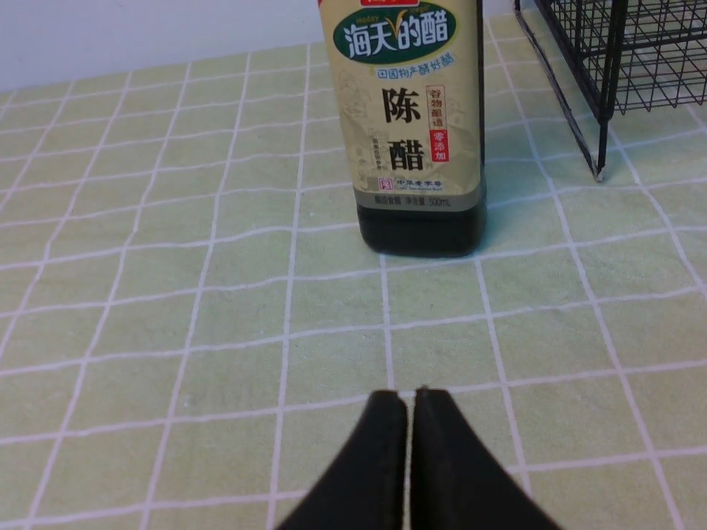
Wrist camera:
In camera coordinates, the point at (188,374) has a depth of 30.8 cm.
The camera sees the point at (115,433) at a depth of 28.9 cm.
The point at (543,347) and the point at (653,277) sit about 6.8 cm from each other.
